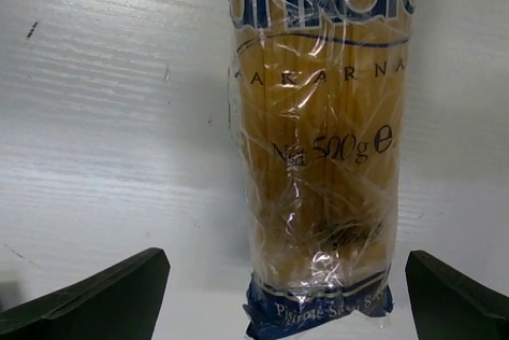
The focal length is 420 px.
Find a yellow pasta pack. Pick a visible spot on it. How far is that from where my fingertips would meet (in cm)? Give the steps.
Where the fingertips would meet: pixel (285, 258), depth ≈ 14.9 cm
Yellow pasta pack: pixel (321, 16), depth ≈ 11.2 cm
Forward = object depth - fingertip depth = 11.2 - 14.9 = -3.7 cm
Right of the fingertips ≈ 1.1 cm
Down from the fingertips ≈ -6.9 cm
Straight-line distance = √(forward² + right² + down²) = √((-3.7)² + 1.1² + (-6.9)²) = 7.9 cm
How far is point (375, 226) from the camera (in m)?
0.147
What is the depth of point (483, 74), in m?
0.163
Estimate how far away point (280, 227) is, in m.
0.143
